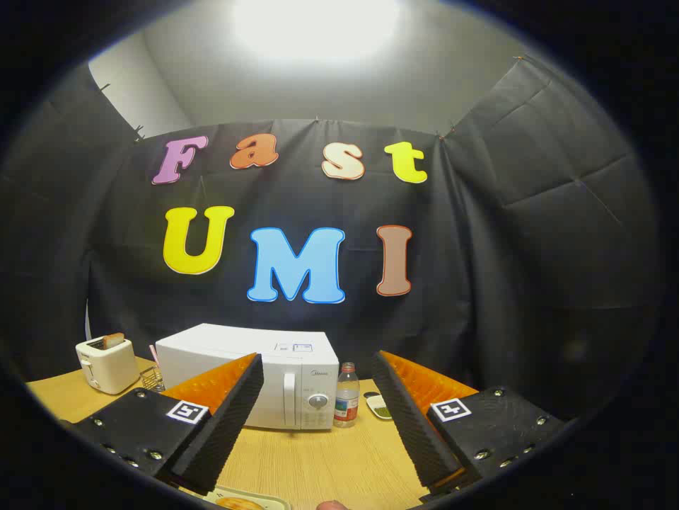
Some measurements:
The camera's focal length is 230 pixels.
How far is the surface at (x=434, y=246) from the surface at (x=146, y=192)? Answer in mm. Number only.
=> 1330
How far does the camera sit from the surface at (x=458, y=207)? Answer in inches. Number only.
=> 34.8
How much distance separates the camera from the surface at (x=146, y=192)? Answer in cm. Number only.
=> 78.4
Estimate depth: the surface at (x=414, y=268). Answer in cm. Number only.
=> 85.0
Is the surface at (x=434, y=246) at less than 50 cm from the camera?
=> No.
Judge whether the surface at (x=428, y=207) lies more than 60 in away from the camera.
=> No.
